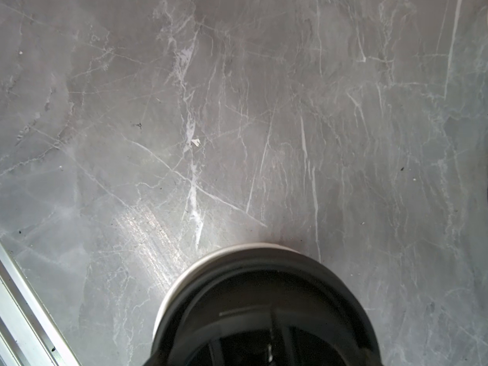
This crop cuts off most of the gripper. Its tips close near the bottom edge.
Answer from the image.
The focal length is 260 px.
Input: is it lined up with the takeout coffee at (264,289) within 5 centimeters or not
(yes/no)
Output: yes
